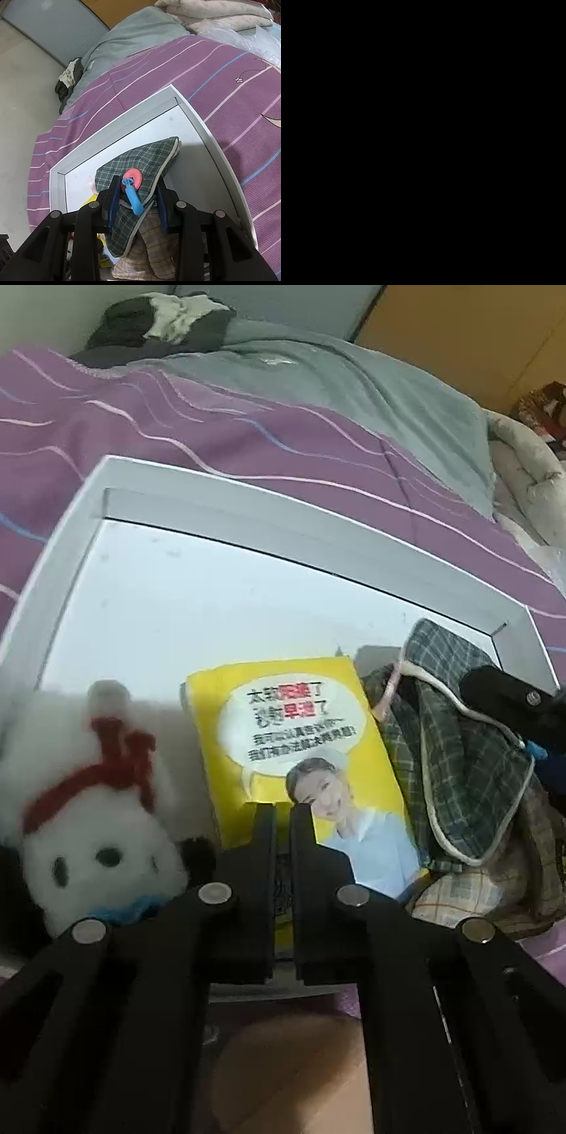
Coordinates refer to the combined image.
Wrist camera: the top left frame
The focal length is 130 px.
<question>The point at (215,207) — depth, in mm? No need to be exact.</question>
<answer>102 millimetres.</answer>
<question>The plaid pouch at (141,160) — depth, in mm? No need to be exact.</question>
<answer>124 millimetres.</answer>
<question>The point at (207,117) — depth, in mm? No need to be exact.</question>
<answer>141 millimetres.</answer>
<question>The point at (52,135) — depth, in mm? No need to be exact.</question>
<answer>278 millimetres.</answer>
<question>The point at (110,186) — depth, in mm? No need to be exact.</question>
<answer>100 millimetres.</answer>
